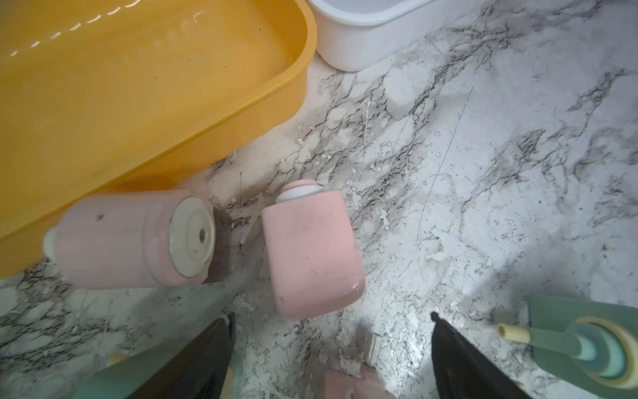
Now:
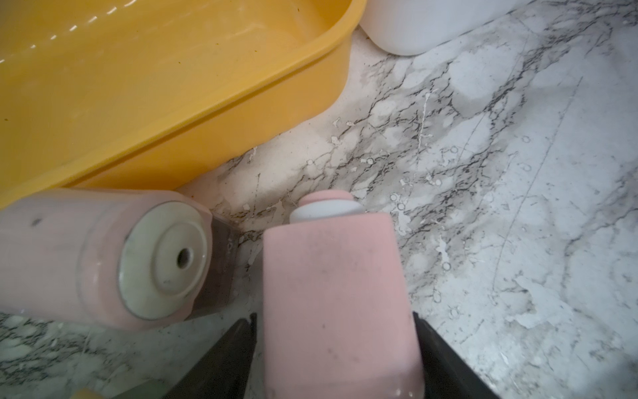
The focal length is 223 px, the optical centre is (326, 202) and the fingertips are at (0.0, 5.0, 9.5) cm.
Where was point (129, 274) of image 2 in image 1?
[174, 244]
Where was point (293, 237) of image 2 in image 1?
[282, 211]
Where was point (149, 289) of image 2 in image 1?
[186, 255]
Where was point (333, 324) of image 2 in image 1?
[312, 256]
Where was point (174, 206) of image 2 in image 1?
[192, 199]
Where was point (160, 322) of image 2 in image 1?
[191, 280]
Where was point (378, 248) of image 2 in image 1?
[335, 210]
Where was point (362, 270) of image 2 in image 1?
[326, 224]
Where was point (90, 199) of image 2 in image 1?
[134, 199]
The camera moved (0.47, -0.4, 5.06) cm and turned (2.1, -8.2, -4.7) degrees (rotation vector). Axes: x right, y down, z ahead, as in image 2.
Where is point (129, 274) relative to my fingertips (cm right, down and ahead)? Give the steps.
Same point in image 1: (174, 244)
Lens distortion: small
With the camera's turn undone = (174, 244) rotated by (-2.1, 8.2, 4.7) degrees = (213, 238)
Shift in x = 213 - 129 = 84 px
Pixels from centre = 213 - 326 = -113 px
Depth = (focal length × move right - pixels from centre × move ahead) / shift = (223 × 0.47 - (-113) × 5.06) / 84 = (104.81 - (-571.78)) / 84 = 676.59 / 84 = 8.1 cm
Right of the camera ≈ -7.2 cm
Down from the camera ≈ 2.4 cm
Offset = (right, down, depth) - fingertips = (-7.2, 2.4, 8.1) - (0.0, 5.0, 9.5) = (-7.2, -2.6, -1.4) cm
Between the fingers? no
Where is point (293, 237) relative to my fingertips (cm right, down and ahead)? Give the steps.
Same point in image 1: (282, 211)
Lens distortion: small
With the camera's turn undone = (282, 211) rotated by (-2.1, 8.2, 4.7) degrees = (313, 217)
Shift in x = 313 - 293 = 20 px
Pixels from centre = 313 - 326 = -13 px
Depth = (focal length × move right - pixels from centre × move ahead) / shift = (223 × 0.47 - (-13) × 5.06) / 20 = (104.81 - (-65.78)) / 20 = 170.59 / 20 = 8.5 cm
Right of the camera = (x - centre x) × depth / focal length = (293 - 326) × 8.5 / 223 = -1.3 cm
Down from the camera = (y - centre y) × depth / focal length = (237 - 202) × 8.5 / 223 = 1.3 cm
Offset = (right, down, depth) - fingertips = (-1.3, 1.3, 8.5) - (0.0, 5.0, 9.5) = (-1.3, -3.7, -1.0) cm
Between the fingers? no
